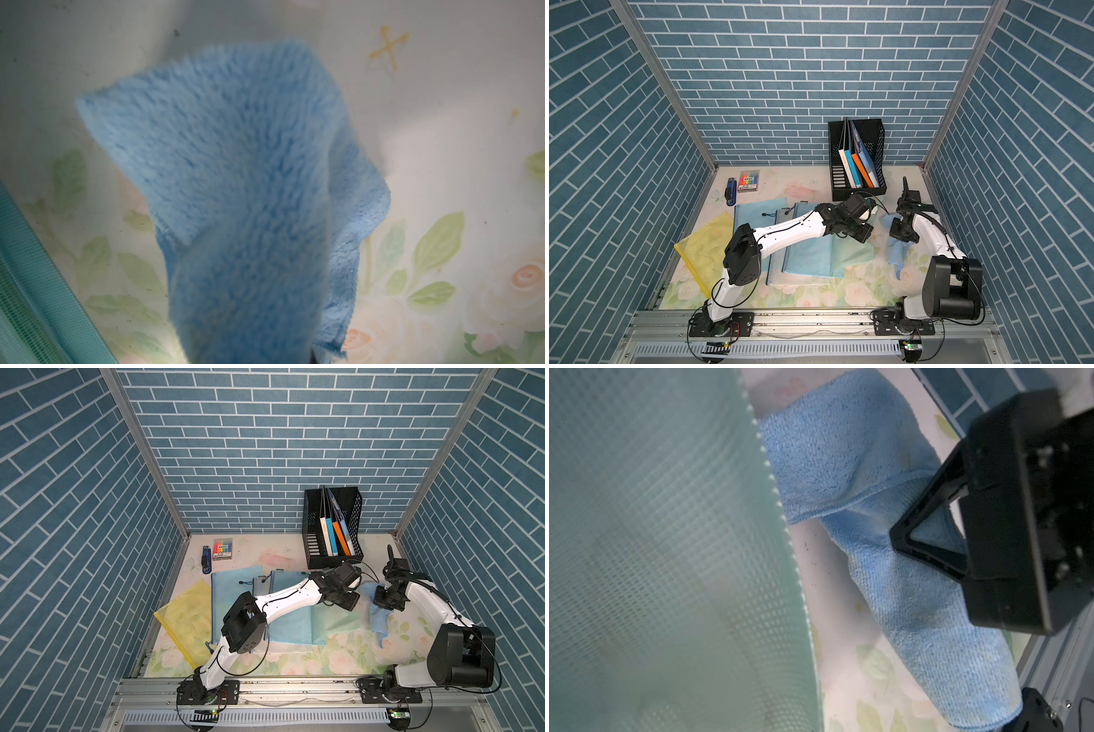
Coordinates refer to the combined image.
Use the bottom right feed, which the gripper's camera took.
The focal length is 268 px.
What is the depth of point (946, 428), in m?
0.331
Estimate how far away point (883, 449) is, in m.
0.147
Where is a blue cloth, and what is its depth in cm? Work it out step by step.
Pixel: (863, 461)
Edges: (809, 392), (996, 727)
Size in the image = sqrt((996 - 809)^2 + (727 - 392)^2) = 384 px
Actual size ≈ 21.0 cm
Depth = focal length * actual size / size in the image = 268 * 21.0 / 384 = 14.7 cm
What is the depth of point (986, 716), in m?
0.159
